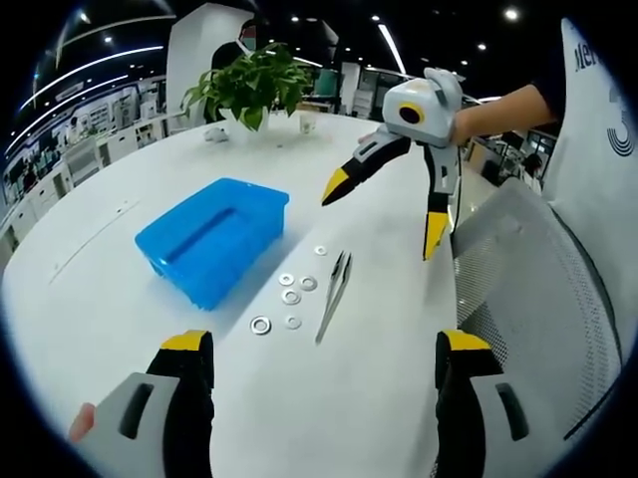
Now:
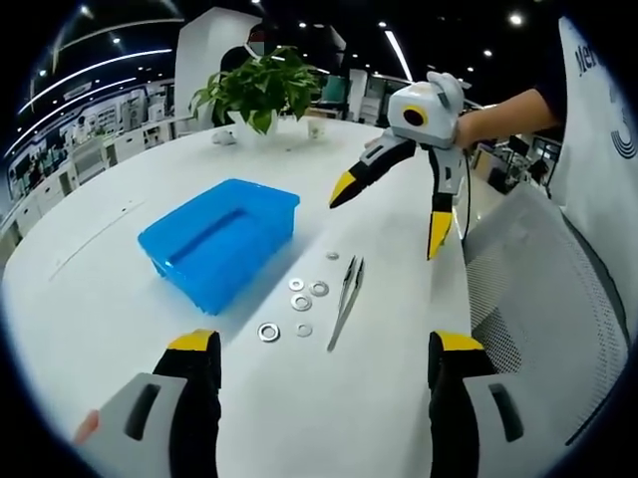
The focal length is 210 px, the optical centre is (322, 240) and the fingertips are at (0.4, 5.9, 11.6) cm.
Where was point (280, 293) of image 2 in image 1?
[271, 288]
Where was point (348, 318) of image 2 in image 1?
[335, 311]
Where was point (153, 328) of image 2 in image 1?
[150, 324]
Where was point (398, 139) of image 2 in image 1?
[392, 136]
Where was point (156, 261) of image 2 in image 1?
[153, 261]
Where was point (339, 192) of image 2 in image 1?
[331, 190]
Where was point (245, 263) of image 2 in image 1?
[237, 260]
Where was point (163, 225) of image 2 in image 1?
[159, 225]
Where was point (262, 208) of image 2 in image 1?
[253, 207]
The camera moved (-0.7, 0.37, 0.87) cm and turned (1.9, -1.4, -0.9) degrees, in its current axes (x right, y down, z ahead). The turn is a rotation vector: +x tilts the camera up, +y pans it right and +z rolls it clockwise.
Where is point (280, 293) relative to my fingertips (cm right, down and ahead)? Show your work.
In image 1: (271, 288)
Lens distortion: small
Without the rotation = (271, 288) rotated by (-1.9, 1.4, 0.9) degrees = (275, 294)
Parallax in x = 275 − 280 = -5 px, too small to triangulate
Depth ≈ 20.2 cm
Right of the camera ≈ -4.2 cm
Down from the camera ≈ 5.3 cm
Offset = (right, down, depth) − fingertips = (-4.2, 5.3, 20.2) − (0.4, 5.9, 11.6) = (-4.6, -0.6, 8.6) cm
Would closing now pinch that exact spot? no
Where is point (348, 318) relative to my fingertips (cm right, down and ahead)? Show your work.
In image 1: (335, 311)
Lens distortion: small
Without the rotation = (335, 311) rotated by (-1.9, 1.4, 0.9) degrees = (339, 319)
Parallax in x = 339 − 348 = -9 px, too small to triangulate
Depth ≈ 18.7 cm
Right of the camera ≈ 2.4 cm
Down from the camera ≈ 7.4 cm
Offset = (right, down, depth) − fingertips = (2.4, 7.4, 18.7) − (0.4, 5.9, 11.6) = (2.0, 1.5, 7.1) cm
Would closing now pinch that exact spot? no
